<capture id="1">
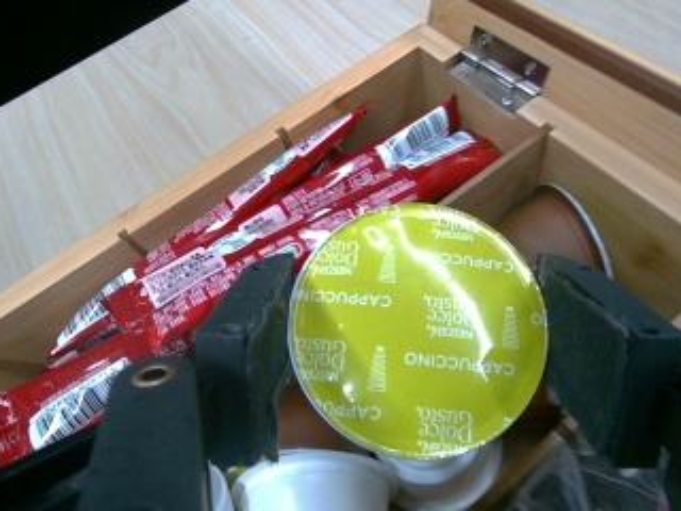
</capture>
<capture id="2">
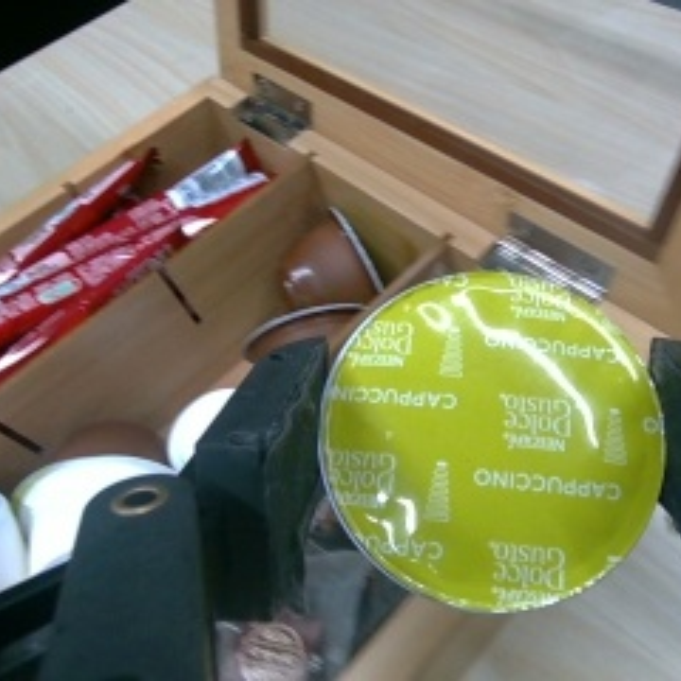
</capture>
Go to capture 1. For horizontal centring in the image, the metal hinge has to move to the left.
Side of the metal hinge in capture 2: right.
